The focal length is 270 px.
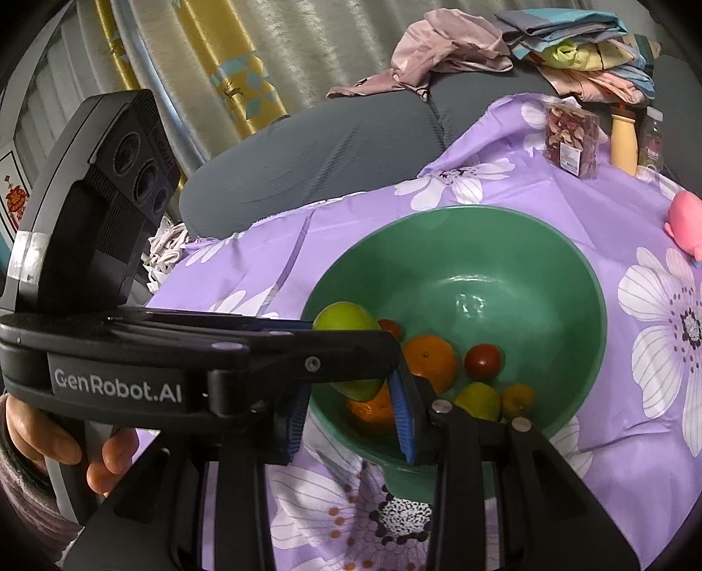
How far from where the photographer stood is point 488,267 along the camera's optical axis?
0.728ft

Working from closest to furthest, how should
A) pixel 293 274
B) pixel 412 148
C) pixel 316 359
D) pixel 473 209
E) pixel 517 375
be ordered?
pixel 316 359 → pixel 517 375 → pixel 473 209 → pixel 293 274 → pixel 412 148

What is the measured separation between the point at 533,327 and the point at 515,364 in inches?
1.41

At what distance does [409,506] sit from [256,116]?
113.1cm

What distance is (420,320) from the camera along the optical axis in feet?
0.774

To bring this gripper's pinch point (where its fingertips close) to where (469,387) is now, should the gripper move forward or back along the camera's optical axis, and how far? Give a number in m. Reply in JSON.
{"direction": "forward", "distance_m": 0.023}

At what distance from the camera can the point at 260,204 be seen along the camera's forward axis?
62.1cm

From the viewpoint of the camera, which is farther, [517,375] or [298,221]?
[298,221]

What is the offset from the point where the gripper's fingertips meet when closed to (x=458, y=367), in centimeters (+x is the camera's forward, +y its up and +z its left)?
(6.0, -2.5, -8.1)

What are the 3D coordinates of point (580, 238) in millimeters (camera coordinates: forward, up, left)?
(216, 54, -253)

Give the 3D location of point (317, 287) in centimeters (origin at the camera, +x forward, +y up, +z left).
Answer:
(20.8, 0.0, 2.7)

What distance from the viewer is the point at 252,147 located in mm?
581

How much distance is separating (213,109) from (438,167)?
0.966 meters

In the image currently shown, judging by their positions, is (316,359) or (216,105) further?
(216,105)

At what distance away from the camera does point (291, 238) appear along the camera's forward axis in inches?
18.25

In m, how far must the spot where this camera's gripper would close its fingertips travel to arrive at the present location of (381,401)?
0.037

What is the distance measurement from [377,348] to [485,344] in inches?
4.80

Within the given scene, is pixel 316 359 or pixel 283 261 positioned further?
pixel 283 261

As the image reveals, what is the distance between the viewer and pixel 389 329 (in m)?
0.224

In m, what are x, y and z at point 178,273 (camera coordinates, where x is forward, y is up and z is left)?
(0.601, 0.036, 0.454)

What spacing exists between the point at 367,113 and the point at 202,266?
495 mm

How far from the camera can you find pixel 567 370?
0.128 m

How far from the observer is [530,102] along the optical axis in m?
0.323

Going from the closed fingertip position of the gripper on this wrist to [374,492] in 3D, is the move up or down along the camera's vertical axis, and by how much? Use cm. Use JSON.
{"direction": "down", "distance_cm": 9.7}

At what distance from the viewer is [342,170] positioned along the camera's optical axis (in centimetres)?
53.6

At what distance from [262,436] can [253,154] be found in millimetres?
670

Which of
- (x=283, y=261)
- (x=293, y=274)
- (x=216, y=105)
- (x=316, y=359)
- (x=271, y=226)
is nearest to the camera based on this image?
(x=316, y=359)
